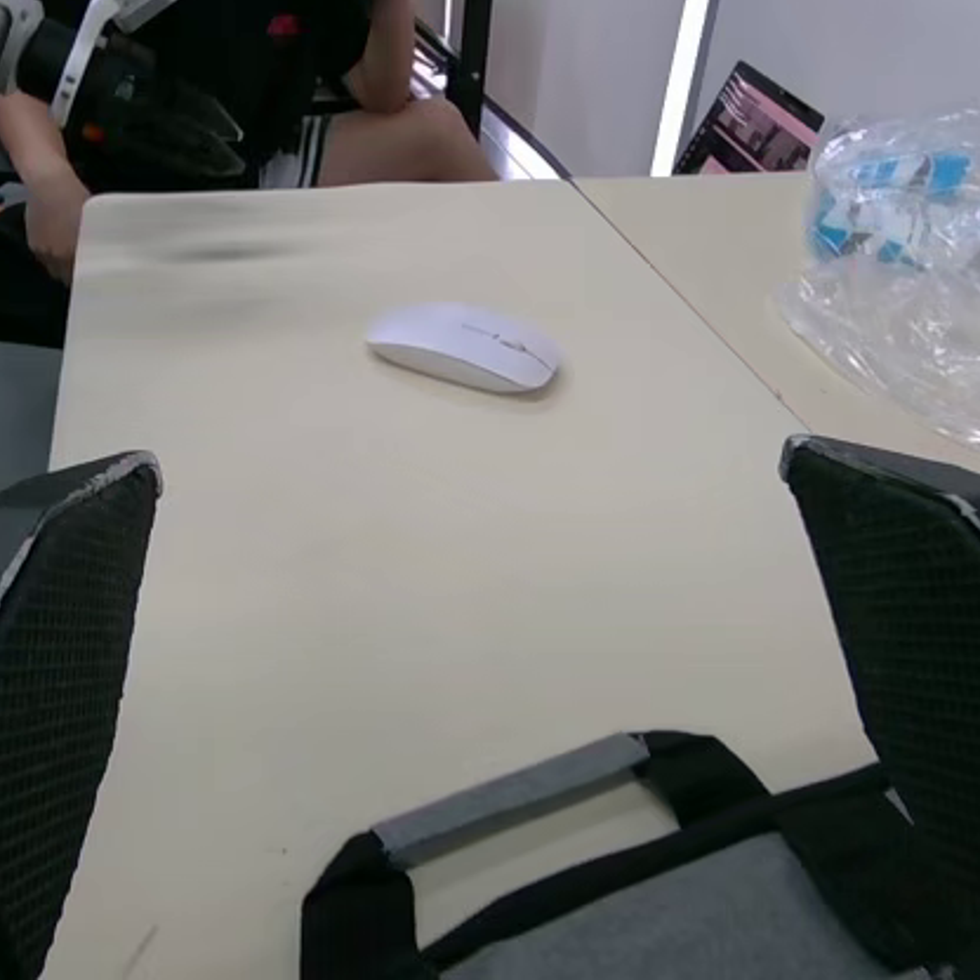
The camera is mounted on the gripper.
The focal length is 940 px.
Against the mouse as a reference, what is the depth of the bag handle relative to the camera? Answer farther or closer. closer
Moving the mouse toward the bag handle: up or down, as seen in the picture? down
